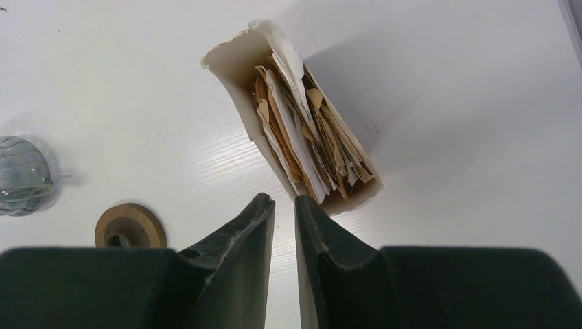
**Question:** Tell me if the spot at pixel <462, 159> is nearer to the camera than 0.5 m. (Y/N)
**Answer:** Y

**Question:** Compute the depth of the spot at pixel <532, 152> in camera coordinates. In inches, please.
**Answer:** Maybe 11.0 in.

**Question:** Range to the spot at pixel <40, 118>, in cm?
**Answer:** Estimated at 40.1 cm.

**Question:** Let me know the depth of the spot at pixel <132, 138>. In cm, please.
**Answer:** Somewhere near 37.3 cm.

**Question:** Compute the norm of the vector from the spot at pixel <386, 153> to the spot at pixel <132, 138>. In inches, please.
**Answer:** 12.1 in

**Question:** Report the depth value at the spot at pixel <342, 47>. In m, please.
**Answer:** 0.306 m or so.

